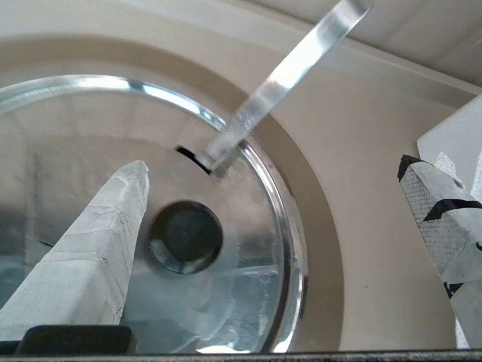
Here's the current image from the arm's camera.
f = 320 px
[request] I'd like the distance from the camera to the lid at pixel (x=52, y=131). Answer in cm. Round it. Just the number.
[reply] 20
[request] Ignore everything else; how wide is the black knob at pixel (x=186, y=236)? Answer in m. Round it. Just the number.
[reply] 0.05
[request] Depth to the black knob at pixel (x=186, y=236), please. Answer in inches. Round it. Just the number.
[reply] 8
